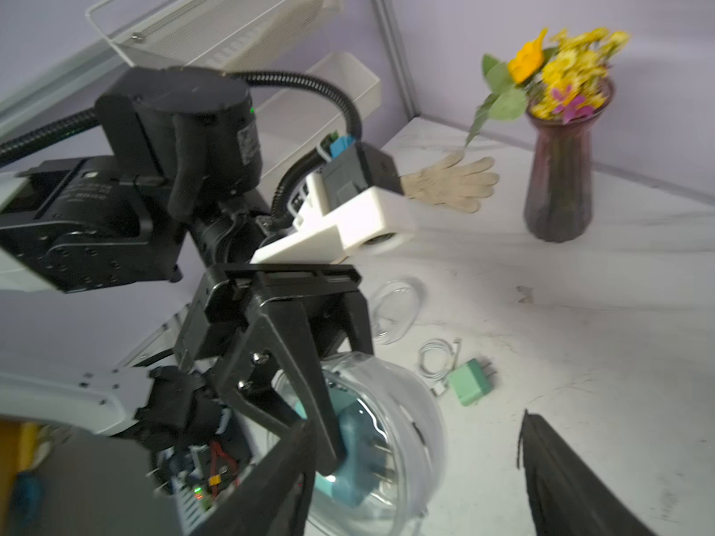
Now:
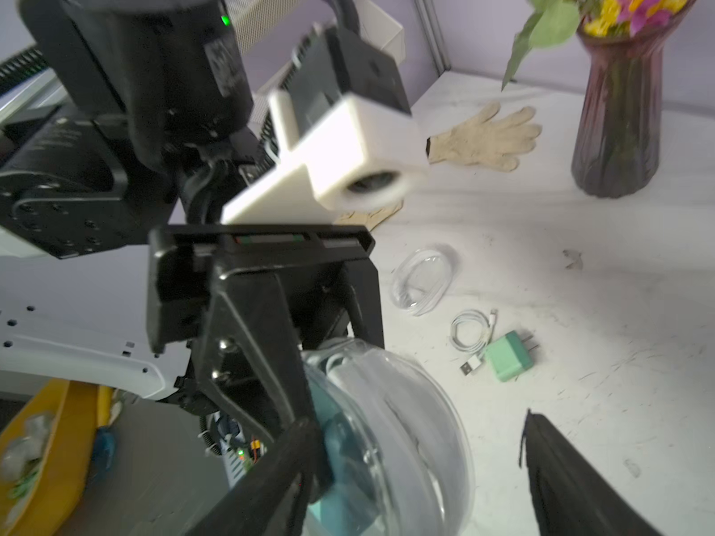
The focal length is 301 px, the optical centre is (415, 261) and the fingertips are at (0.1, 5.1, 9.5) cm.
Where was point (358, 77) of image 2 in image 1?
[375, 173]
